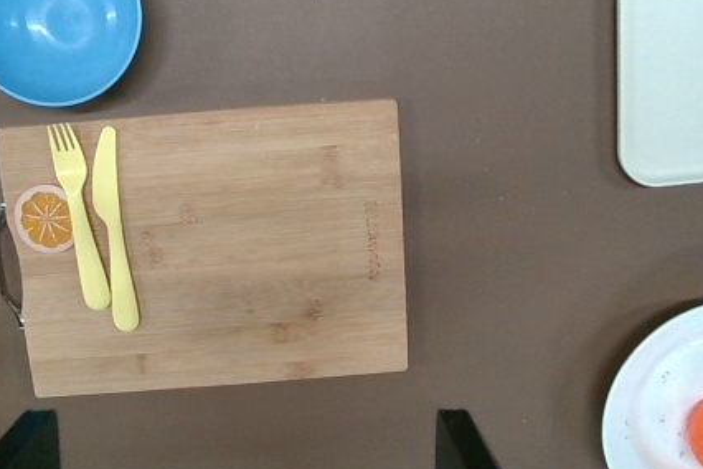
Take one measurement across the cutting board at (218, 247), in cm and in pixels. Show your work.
Physical size ≈ 32.5 cm
Edges: (18, 261), (402, 235)
Size in pixels = √((402 − 18)² + (261 − 235)²) = 385 px
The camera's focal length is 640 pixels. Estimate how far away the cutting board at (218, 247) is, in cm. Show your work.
Depth = focal length × physical size ÷ size in pixels = 640 × 32.5 ÷ 385 = 54.0 cm
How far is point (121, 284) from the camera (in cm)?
53.9
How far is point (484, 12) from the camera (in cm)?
52.5
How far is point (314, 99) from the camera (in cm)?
53.4
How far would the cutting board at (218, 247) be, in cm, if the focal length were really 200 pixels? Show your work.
Depth = focal length × physical size ÷ size in pixels = 200 × 32.5 ÷ 385 = 16.9 cm
